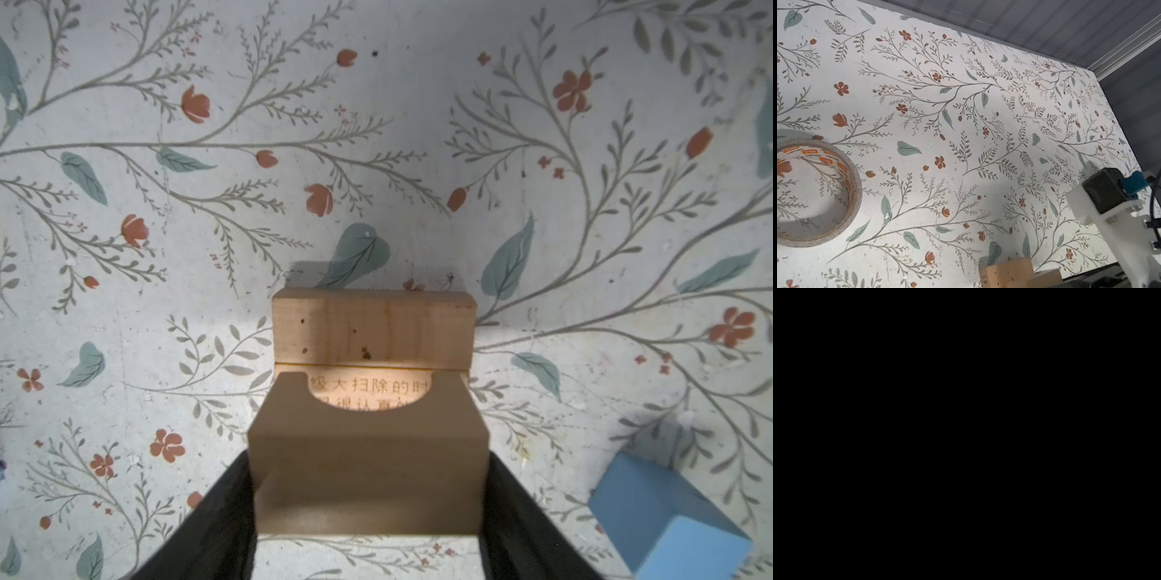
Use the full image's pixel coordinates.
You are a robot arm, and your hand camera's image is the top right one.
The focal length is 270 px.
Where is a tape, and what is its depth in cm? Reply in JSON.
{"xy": [800, 193], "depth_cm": 24.6}
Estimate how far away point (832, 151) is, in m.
0.253
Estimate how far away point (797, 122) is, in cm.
27.0
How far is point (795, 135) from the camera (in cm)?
26.3
